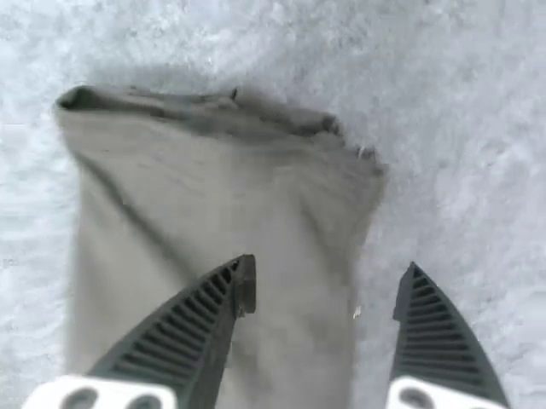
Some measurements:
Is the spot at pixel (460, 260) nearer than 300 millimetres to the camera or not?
yes
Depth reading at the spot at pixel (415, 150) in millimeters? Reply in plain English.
From the lens, the spot at pixel (415, 150) is about 185 millimetres away.
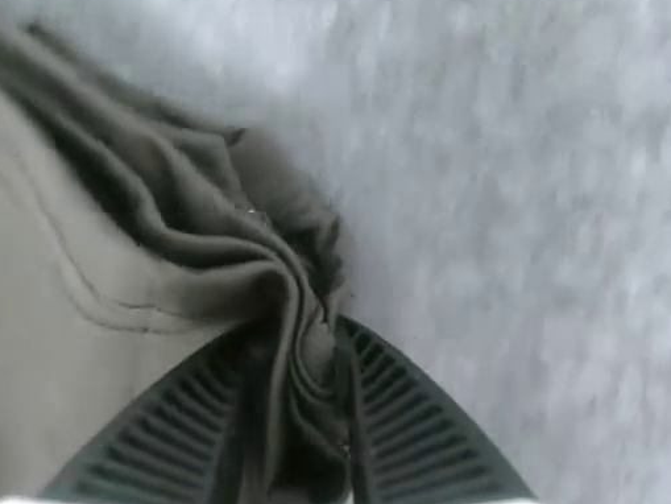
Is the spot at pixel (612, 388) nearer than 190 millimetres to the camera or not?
yes
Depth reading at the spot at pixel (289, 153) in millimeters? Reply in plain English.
From the lens, the spot at pixel (289, 153) is about 139 millimetres away.
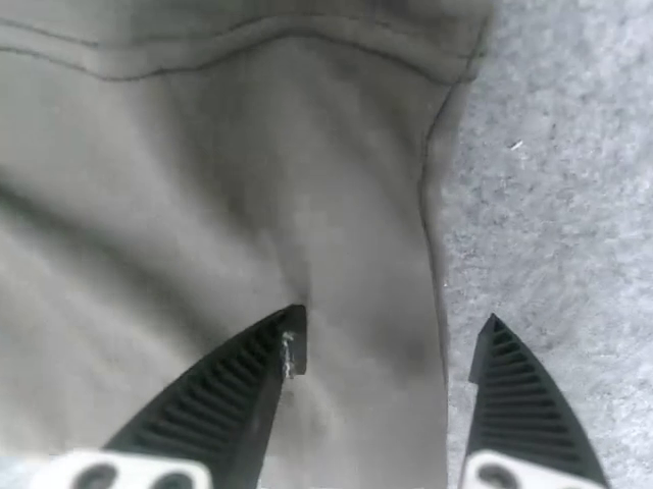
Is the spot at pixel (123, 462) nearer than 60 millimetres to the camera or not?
no
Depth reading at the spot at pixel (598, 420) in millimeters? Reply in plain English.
From the lens, the spot at pixel (598, 420) is about 181 millimetres away.
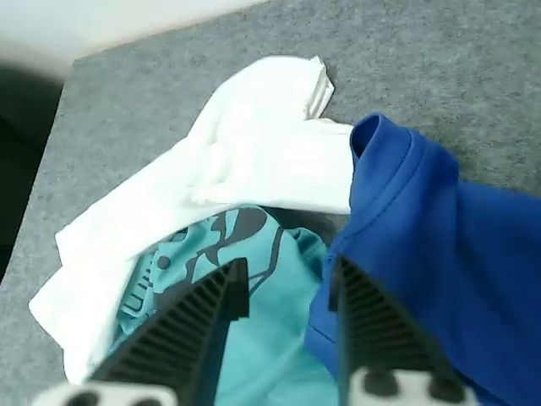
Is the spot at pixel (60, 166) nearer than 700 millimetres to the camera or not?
yes
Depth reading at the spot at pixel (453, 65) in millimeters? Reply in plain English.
From the lens, the spot at pixel (453, 65) is about 289 millimetres away.
